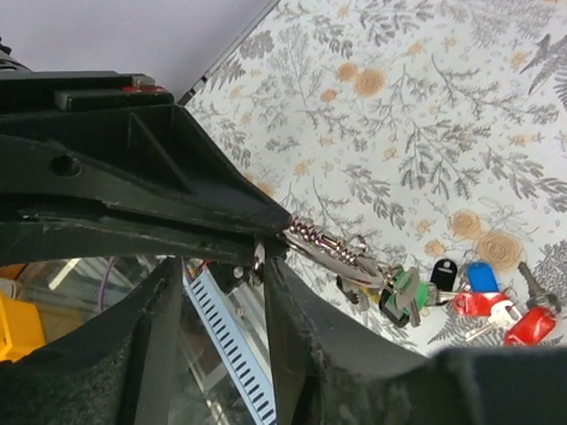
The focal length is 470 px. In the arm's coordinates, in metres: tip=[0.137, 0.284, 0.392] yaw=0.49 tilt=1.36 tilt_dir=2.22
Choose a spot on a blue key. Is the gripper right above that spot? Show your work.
Blue key: pixel (482, 279)
Where the gripper would land: (470, 368)
Error right in the picture ~ 0.027 m
Error up in the picture ~ 0.078 m
Picture right, in the arm's axes = (cos(yaw), sin(yaw)) = (cos(0.49), sin(0.49)) = (0.882, 0.471)
Picture up, in the arm's axes = (-sin(yaw), cos(yaw)) = (-0.471, 0.882)
Move = error right * picture right + error up * picture up = 0.027 * (0.882, 0.471) + 0.078 * (-0.471, 0.882) = (-0.013, 0.082) m
Target = tip + move = (0.137, 0.284) + (-0.013, 0.082) = (0.124, 0.366) m
Length of the move = sqrt((-0.013)**2 + 0.082**2) = 0.083 m
Lined up (within 0.02 m)? 0.083 >= 0.02, so no
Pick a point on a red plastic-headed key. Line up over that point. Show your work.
Red plastic-headed key: pixel (532, 328)
Where the gripper would land: (470, 368)
Error right in the picture ~ 0.058 m
Error up in the picture ~ 0.029 m
Picture right, in the arm's axes = (cos(yaw), sin(yaw)) = (cos(0.49), sin(0.49)) = (0.882, 0.471)
Picture up, in the arm's axes = (-sin(yaw), cos(yaw)) = (-0.471, 0.882)
Move = error right * picture right + error up * picture up = 0.058 * (0.882, 0.471) + 0.029 * (-0.471, 0.882) = (0.037, 0.053) m
Target = tip + move = (0.137, 0.284) + (0.037, 0.053) = (0.174, 0.337) m
Length of the move = sqrt(0.037**2 + 0.053**2) = 0.065 m
Already lined up (within 0.02 m)? 0.065 >= 0.02, so no
